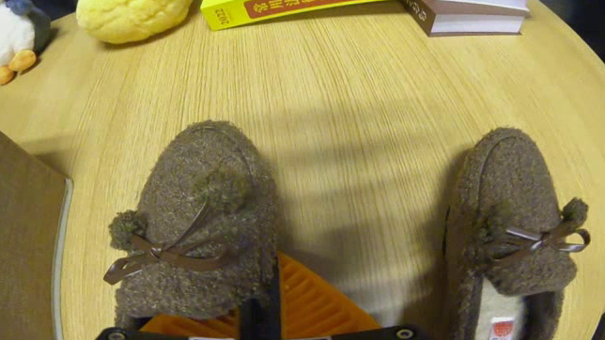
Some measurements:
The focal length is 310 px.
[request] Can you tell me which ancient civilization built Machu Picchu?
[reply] The Inca
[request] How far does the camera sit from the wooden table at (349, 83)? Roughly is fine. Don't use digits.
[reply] twenty-seven centimetres
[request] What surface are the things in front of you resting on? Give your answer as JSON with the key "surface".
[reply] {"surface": "light wooden tabletop"}
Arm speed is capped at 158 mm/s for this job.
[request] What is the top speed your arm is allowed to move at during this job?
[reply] 158 mm/s
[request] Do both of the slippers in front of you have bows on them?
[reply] Yes, both do.
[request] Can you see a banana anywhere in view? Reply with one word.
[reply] No
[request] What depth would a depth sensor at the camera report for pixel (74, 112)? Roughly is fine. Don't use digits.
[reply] twenty-eight centimetres
